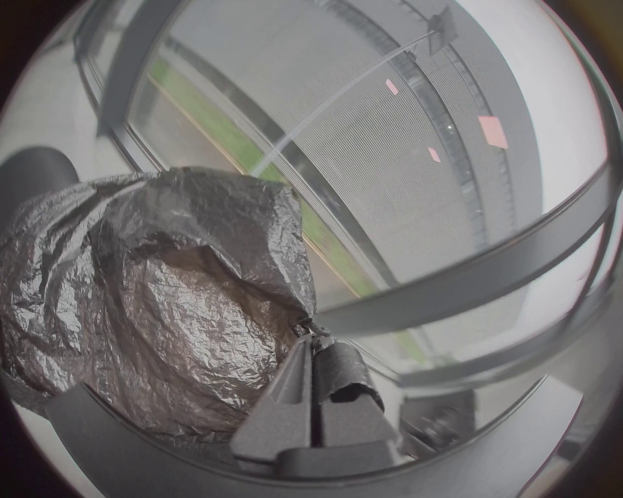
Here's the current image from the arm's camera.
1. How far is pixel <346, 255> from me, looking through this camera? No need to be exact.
about 0.61 meters
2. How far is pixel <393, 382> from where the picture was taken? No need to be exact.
about 1.33 meters
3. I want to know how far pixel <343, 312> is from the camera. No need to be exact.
about 0.76 meters
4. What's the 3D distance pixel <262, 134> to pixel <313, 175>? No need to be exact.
about 0.19 meters
